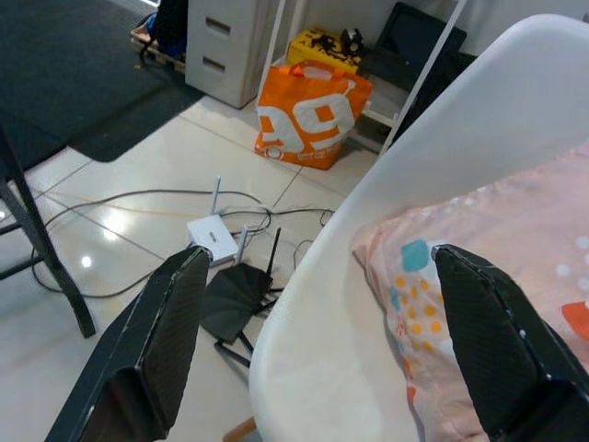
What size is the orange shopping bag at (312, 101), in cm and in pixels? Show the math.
Physical size ≈ 34.8 cm
Opposite edges: (293, 162), (325, 64)
Size in the image = √((325 - 293)² + (162 - 64)²) = 103 px
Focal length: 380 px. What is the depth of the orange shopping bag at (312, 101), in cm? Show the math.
Depth = focal length · physical size / size in the image = 380 · 34.8 / 103 = 128.4 cm
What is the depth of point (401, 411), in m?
0.522
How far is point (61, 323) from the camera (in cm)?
85.0
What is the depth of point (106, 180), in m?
1.134
